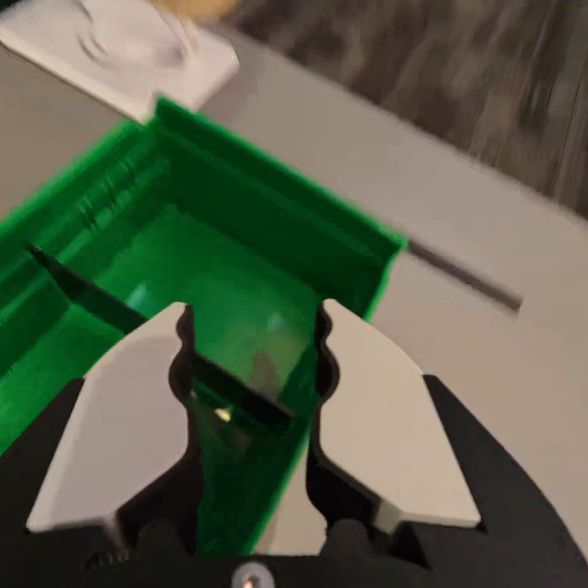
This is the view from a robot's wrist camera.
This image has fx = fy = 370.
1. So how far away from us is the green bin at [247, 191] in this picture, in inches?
12.0 inches.
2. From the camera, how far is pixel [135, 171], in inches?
11.0 inches.
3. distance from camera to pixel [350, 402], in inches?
3.3 inches.
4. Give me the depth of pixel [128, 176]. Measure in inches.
10.9 inches.
